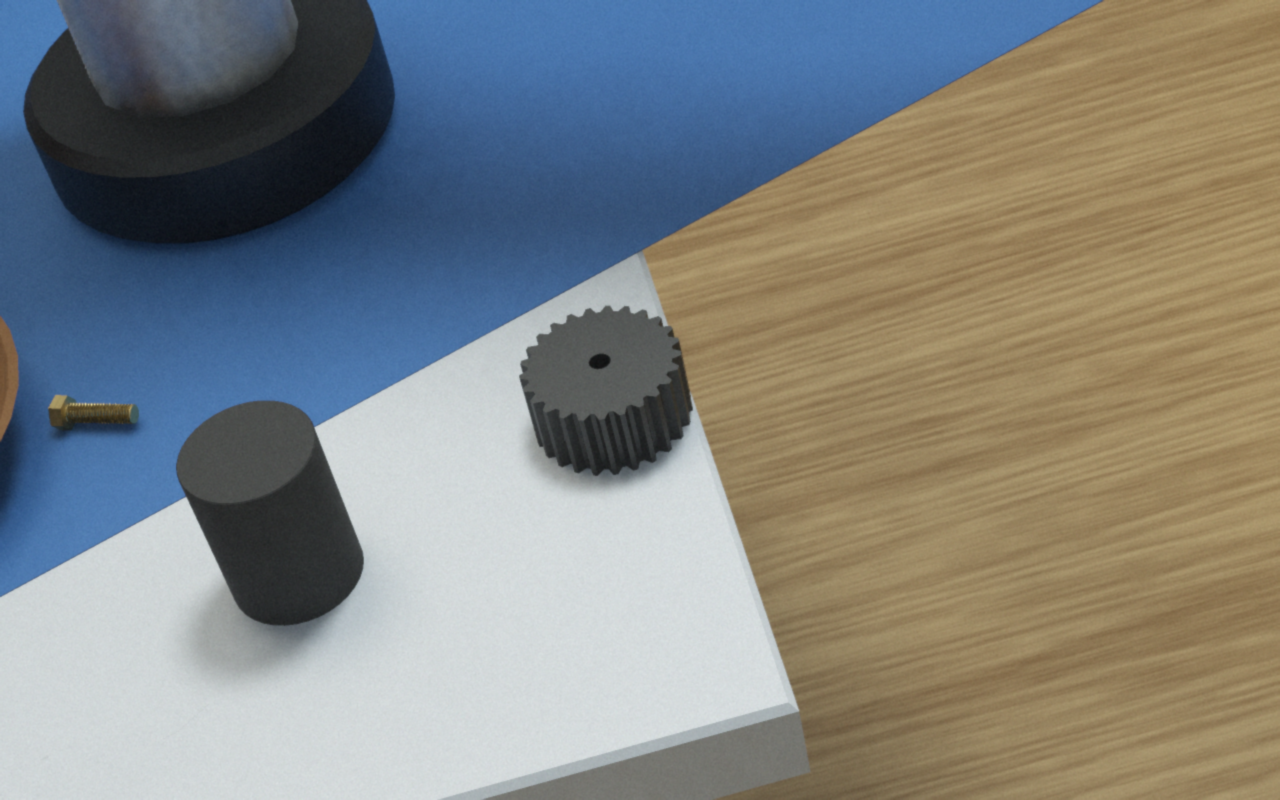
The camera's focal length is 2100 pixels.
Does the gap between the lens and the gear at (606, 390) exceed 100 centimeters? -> no
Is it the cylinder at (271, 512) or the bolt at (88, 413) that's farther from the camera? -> bolt
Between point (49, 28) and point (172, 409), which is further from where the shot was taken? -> point (49, 28)
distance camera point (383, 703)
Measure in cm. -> 53.1
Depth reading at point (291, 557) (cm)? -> 53.8
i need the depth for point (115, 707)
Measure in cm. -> 54.5
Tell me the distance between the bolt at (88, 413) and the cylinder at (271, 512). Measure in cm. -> 11.8
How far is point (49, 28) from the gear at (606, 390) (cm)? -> 33.4
